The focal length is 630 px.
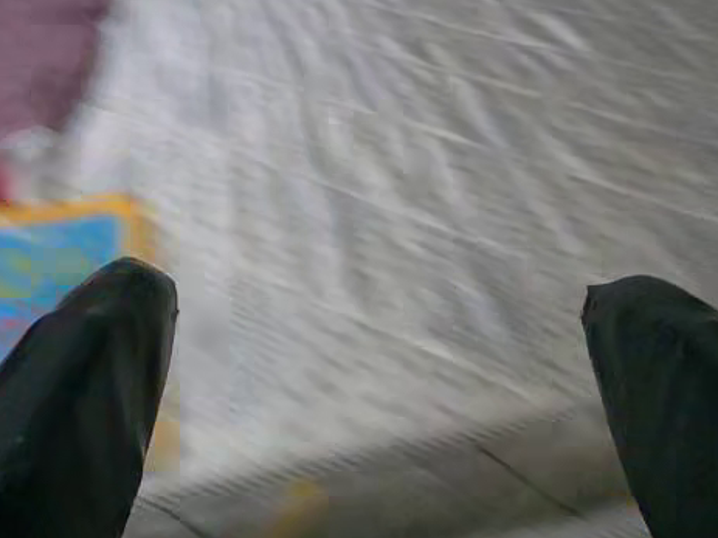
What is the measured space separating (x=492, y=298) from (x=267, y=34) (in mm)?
378

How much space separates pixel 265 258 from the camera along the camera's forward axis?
380 millimetres

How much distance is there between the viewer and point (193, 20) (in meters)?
0.624

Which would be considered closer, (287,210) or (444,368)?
(444,368)

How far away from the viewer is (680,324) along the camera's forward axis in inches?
3.15

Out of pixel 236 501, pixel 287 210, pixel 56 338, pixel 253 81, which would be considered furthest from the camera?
pixel 253 81

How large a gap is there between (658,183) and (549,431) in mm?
226

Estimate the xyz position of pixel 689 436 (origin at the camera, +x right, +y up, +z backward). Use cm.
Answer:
(3.9, -2.0, -7.6)

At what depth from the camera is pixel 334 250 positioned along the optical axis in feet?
1.272

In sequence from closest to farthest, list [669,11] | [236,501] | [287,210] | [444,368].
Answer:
[236,501] < [444,368] < [287,210] < [669,11]

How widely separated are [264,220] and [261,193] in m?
0.030

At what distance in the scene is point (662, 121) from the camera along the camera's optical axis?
0.503m

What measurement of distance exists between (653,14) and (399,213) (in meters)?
0.426

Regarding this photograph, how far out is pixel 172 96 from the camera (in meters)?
0.517

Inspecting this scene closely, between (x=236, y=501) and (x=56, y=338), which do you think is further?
(x=236, y=501)

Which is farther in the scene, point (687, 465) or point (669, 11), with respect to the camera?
point (669, 11)

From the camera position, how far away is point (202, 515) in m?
0.272

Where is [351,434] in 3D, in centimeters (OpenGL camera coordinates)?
(-0.4, -7.8, -29.8)

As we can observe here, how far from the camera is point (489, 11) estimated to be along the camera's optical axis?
0.647 m

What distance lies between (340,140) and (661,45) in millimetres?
342

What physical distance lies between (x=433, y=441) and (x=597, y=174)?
9.82 inches

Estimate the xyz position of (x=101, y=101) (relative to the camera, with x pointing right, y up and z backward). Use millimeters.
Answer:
(-212, 138, -509)

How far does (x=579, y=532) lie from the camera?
12.65 inches
